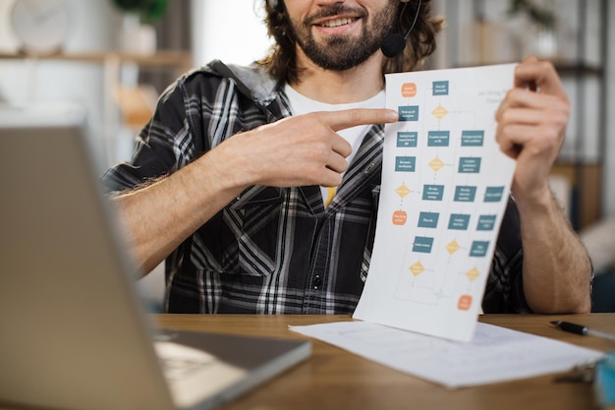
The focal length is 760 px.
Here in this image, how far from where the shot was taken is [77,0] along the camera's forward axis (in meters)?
5.85

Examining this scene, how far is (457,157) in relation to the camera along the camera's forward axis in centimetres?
98

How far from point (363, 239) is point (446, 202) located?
14.4 inches

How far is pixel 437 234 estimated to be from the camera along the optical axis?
38.2 inches

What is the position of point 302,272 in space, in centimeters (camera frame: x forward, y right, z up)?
(130, -1, -12)

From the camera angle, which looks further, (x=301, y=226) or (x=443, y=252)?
(x=301, y=226)

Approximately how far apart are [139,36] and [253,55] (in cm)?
98

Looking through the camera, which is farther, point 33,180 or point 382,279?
point 382,279

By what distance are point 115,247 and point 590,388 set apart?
1.50ft

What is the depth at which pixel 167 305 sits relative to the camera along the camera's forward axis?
1.42 meters

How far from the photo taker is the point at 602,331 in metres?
0.95

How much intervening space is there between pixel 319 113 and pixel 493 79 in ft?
0.86

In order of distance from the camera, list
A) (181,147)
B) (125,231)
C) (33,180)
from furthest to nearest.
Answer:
1. (181,147)
2. (125,231)
3. (33,180)

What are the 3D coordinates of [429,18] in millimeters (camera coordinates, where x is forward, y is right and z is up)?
(1740, 279, 426)

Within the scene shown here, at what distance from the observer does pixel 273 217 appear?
1.33 meters

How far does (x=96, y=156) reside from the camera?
0.51 metres

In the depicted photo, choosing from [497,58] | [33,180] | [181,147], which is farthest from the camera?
[497,58]

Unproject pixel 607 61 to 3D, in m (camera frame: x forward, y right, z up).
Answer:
(4.10, 1.61, 0.77)

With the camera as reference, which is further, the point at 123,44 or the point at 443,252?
the point at 123,44

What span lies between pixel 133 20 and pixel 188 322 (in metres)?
4.96

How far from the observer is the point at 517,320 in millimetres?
1031

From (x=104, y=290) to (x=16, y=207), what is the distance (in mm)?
87

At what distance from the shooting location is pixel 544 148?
0.92 m
